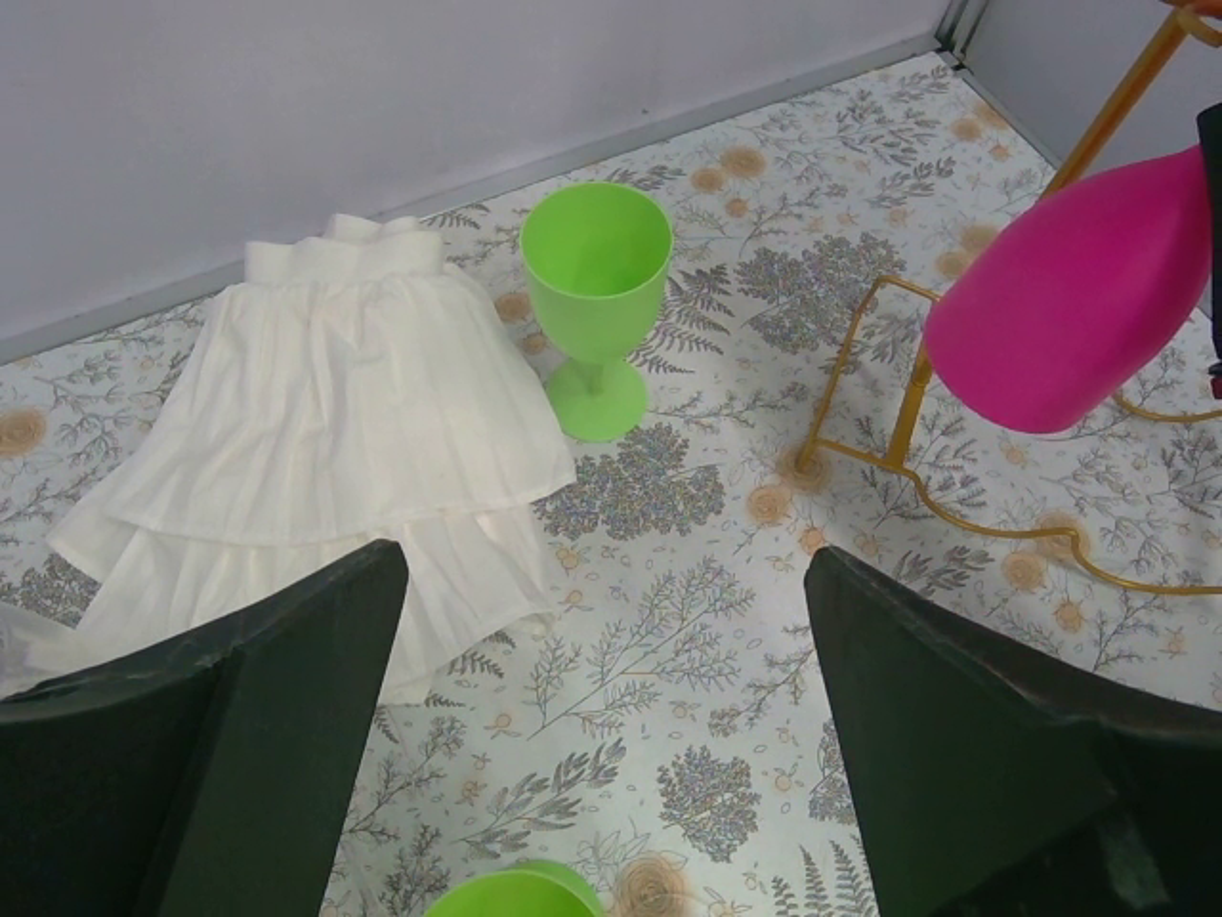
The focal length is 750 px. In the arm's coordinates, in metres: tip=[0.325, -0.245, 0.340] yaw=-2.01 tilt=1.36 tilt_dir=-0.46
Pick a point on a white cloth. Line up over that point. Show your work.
White cloth: at (354, 402)
Spot straight below the gripper: (571, 758)
Offset right in the image ≈ -0.144 m
Offset up in the image ≈ 0.205 m
Image right, in the arm's axes = (cos(yaw), sin(yaw)) = (cos(-2.01), sin(-2.01)) = (-0.425, -0.905)
Image up, in the arm's axes = (-sin(yaw), cos(yaw)) = (0.905, -0.425)
Move = offset right × image right + offset up × image up = -0.144 × (-0.425, -0.905) + 0.205 × (0.905, -0.425) = (0.247, 0.043) m
Target = tip + move = (0.325, -0.245) + (0.247, 0.043) = (0.572, -0.202) m
Length of the move = √(0.247² + 0.043²) = 0.251 m
Lined up before the move (within 0.02 m)? 0.251 ≥ 0.02, so no
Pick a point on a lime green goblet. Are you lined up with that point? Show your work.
Lime green goblet: at (596, 237)
Spot straight below the gripper: (571, 758)
Offset right in the image ≈ 0.007 m
Offset up in the image ≈ 0.275 m
Image right, in the arm's axes = (cos(yaw), sin(yaw)) = (cos(-2.01), sin(-2.01)) = (-0.425, -0.905)
Image up, in the arm's axes = (-sin(yaw), cos(yaw)) = (0.905, -0.425)
Move = offset right × image right + offset up × image up = 0.007 × (-0.425, -0.905) + 0.275 × (0.905, -0.425) = (0.246, -0.123) m
Target = tip + move = (0.325, -0.245) + (0.246, -0.123) = (0.571, -0.368) m
Length of the move = √(0.246² + (-0.123)²) = 0.275 m
Lined up (within 0.02 m)? 0.275 ≥ 0.02, so no
